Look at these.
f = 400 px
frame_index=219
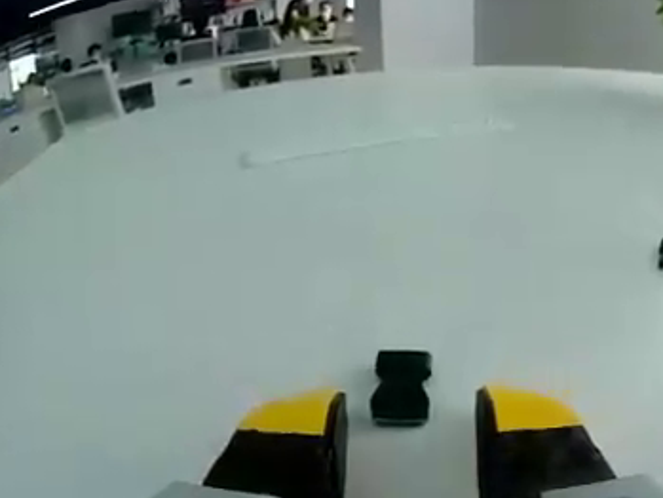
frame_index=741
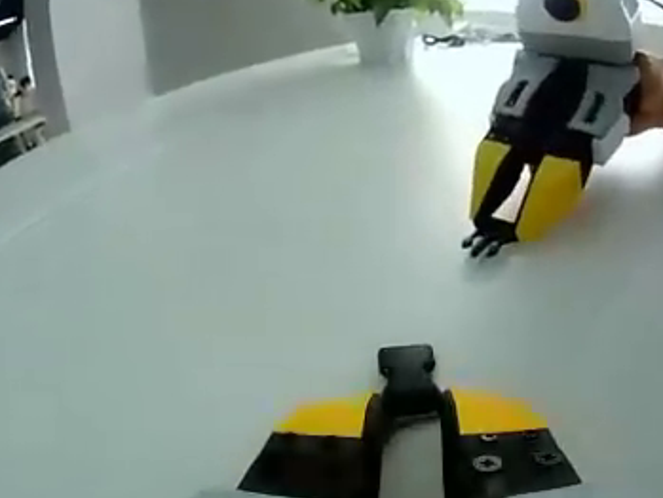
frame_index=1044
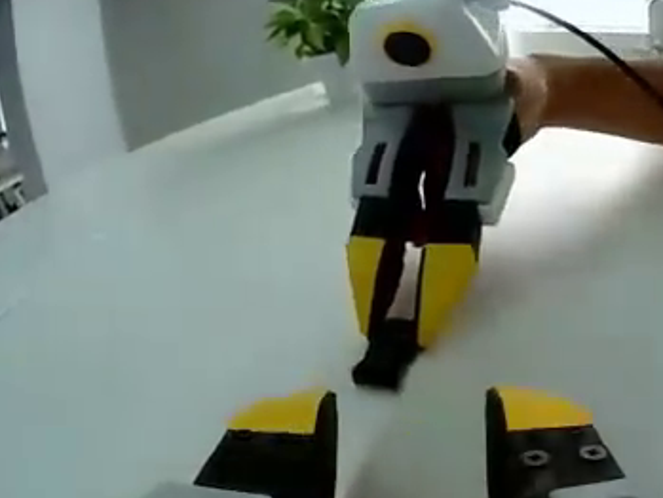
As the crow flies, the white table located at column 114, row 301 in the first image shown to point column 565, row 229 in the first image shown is 0.257 m.
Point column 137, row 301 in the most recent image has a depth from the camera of 0.266 m.
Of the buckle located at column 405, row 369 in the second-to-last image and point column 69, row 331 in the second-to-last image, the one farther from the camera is point column 69, row 331 in the second-to-last image.
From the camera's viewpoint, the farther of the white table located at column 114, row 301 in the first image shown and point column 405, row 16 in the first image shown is point column 405, row 16 in the first image shown.
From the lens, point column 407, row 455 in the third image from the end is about 0.111 m away.
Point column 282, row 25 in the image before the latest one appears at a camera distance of 2.096 m.
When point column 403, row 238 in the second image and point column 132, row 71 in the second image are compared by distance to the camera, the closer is point column 403, row 238 in the second image.
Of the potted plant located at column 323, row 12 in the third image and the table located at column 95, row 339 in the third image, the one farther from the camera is the potted plant.
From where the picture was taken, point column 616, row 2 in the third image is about 1.382 m away.
